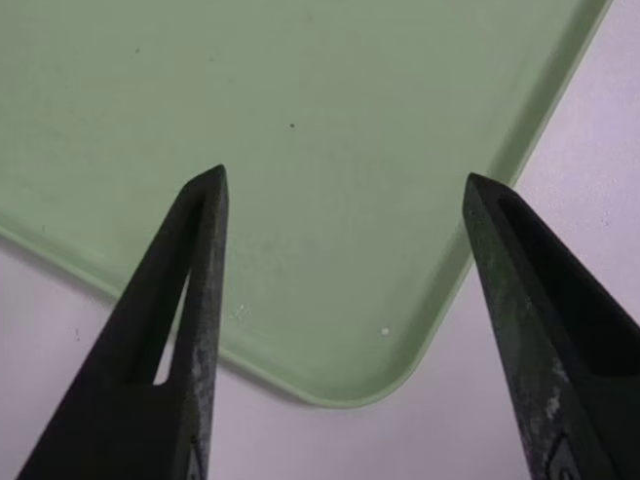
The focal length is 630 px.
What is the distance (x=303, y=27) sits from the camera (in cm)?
24.3

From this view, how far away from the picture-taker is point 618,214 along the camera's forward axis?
273 mm

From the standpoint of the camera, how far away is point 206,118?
23.7 centimetres

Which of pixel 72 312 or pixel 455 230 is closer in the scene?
pixel 72 312

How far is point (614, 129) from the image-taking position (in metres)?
0.272

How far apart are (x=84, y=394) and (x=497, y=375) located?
8.30 inches

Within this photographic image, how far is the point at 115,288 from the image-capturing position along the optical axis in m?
0.230

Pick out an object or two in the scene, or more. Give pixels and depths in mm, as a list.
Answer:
- bare tray (163, 35): 233 mm

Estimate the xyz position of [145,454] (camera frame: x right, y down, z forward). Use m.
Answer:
(-0.021, 0.026, 0.076)

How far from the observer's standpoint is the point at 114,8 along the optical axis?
23.0 cm

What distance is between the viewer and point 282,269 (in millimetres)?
244

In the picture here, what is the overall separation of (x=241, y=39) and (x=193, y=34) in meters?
0.018

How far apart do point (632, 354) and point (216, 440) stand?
7.20 inches

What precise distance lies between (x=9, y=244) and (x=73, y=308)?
3.3 centimetres

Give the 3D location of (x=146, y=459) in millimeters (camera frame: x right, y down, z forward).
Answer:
(-21, 26, 76)

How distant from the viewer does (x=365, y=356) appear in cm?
25.2

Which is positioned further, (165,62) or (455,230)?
(455,230)
